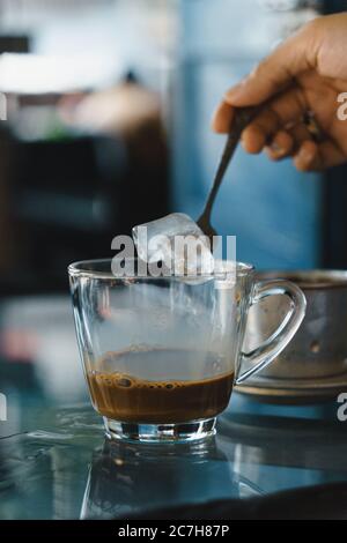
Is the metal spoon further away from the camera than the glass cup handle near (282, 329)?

yes

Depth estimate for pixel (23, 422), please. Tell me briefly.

Depth: 62 centimeters.

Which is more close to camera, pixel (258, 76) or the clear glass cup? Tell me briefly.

The clear glass cup is in front.

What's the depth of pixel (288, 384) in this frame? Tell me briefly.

Close to 64 centimeters.

